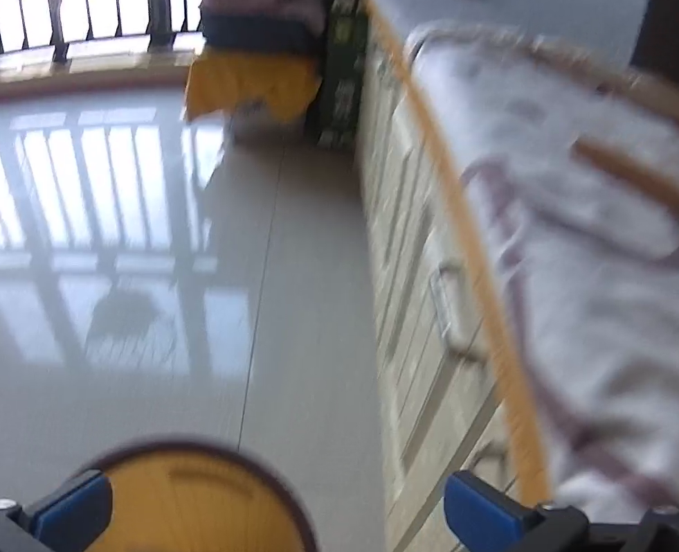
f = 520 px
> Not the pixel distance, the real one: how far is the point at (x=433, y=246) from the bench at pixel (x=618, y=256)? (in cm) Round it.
29 cm
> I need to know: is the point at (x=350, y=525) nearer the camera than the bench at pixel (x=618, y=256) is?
Nope
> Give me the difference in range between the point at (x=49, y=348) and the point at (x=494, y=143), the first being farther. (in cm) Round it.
53 cm
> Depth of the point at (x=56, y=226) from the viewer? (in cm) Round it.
110 cm
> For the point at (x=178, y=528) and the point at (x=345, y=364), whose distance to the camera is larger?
The point at (x=345, y=364)
